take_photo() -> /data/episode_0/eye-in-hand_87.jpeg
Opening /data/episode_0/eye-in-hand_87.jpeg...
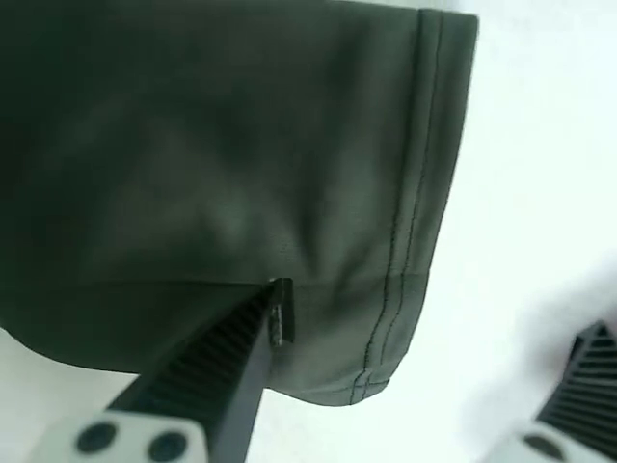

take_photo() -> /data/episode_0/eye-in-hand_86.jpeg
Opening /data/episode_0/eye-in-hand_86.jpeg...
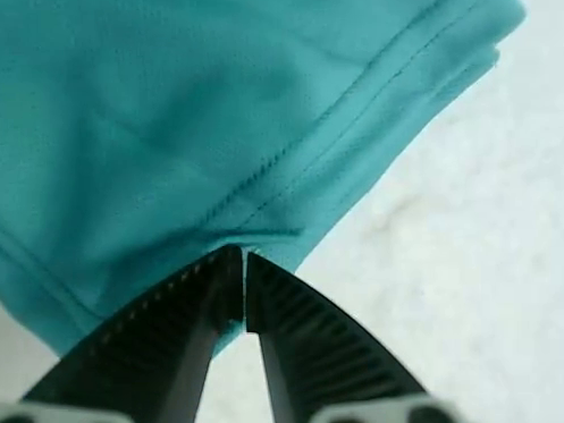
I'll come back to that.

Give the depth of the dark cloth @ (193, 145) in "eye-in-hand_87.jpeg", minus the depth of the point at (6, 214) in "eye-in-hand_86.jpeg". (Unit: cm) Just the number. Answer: 2.5
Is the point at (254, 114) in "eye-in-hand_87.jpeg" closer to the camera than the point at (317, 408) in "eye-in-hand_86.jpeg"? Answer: no
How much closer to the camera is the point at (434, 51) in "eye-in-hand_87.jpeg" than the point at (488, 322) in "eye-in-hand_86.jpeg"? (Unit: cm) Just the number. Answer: 3.0
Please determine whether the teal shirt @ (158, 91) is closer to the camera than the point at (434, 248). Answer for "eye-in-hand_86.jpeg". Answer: yes
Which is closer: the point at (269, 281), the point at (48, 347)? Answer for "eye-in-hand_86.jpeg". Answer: point at (269, 281)
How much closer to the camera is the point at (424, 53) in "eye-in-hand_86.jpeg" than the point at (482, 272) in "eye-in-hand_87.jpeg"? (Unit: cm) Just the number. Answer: 3.7
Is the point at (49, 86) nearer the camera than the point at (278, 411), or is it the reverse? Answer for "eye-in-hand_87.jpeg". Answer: point at (49, 86)
